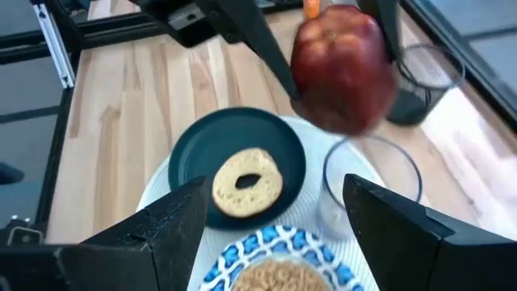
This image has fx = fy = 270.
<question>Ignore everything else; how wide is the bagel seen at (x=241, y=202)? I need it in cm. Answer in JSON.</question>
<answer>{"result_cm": 9.9}</answer>
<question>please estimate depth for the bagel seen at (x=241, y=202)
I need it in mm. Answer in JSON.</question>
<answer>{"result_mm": 353}</answer>
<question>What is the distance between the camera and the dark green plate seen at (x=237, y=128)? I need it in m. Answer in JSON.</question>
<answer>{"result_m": 0.424}</answer>
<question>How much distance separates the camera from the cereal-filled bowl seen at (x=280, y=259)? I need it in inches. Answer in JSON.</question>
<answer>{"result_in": 13.0}</answer>
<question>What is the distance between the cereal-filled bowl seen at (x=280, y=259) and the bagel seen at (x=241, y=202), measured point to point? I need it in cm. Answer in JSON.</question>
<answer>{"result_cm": 8.7}</answer>
